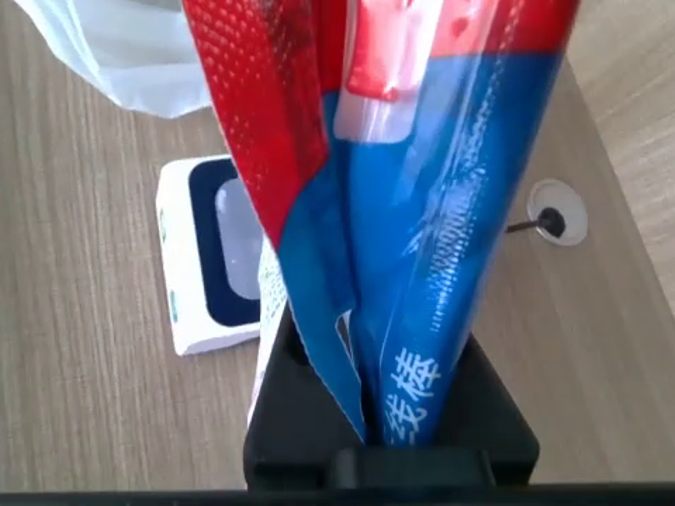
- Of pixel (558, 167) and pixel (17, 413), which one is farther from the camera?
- Pixel (558, 167).
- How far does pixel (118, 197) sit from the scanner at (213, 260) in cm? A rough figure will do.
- Approximately 9 centimetres.
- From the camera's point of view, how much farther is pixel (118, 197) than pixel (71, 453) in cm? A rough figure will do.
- Approximately 5 centimetres.
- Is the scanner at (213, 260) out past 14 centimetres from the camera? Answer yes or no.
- Yes.
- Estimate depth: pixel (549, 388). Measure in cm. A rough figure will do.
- Approximately 33 centimetres.
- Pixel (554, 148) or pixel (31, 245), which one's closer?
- Pixel (31, 245).
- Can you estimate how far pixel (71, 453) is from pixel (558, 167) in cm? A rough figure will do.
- Approximately 41 centimetres.
